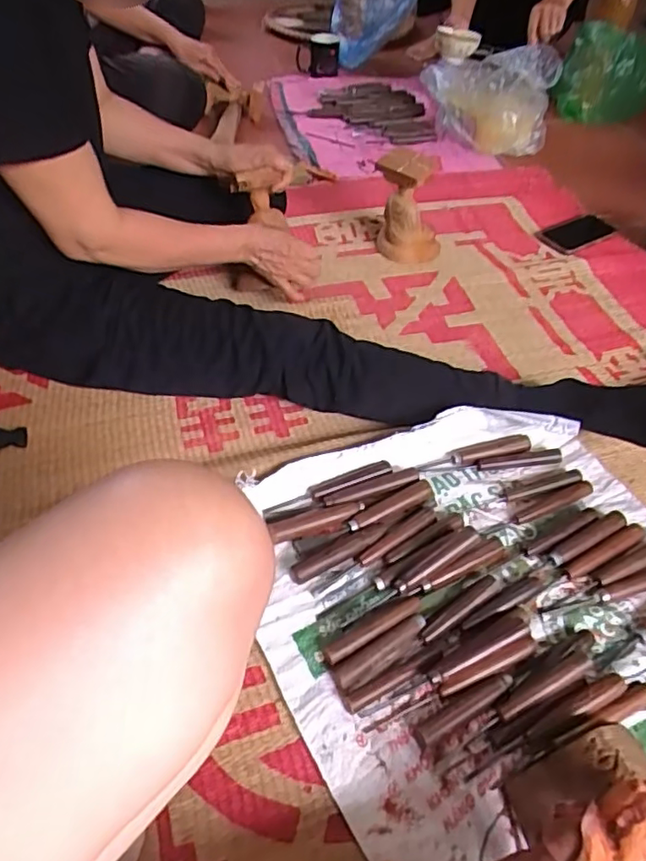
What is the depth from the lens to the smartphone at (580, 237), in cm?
117.2
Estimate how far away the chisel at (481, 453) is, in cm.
75.8
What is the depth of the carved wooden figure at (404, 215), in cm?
102.3
